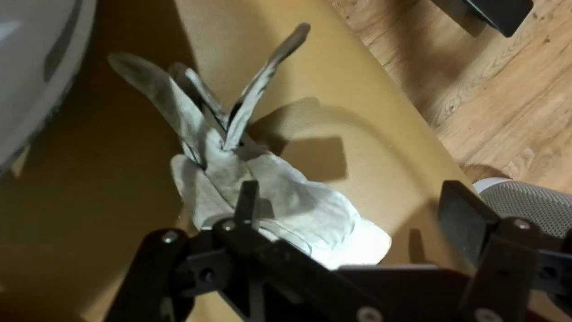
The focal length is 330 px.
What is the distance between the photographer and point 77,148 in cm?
21.8

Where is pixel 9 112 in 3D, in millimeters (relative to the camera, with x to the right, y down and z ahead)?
(-97, -17, 118)

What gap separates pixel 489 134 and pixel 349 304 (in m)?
0.84

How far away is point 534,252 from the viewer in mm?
93

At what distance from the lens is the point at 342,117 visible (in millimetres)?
244

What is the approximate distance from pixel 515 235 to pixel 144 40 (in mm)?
222

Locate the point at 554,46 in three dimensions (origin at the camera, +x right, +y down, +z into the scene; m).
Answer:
(0.604, -0.257, 0.748)

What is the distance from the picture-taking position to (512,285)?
79mm

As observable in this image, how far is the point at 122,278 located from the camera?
23.1cm

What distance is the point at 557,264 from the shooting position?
0.362ft

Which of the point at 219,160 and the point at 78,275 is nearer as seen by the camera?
the point at 219,160

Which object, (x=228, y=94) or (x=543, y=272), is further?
(x=228, y=94)

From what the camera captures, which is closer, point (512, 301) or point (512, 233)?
point (512, 301)

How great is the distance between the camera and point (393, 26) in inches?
28.49

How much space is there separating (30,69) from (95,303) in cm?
17.8

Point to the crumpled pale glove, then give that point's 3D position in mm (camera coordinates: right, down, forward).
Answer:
(291,193), at (3, 19, 201)

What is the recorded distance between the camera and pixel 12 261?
8.77 inches

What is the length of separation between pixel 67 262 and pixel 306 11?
0.786 feet
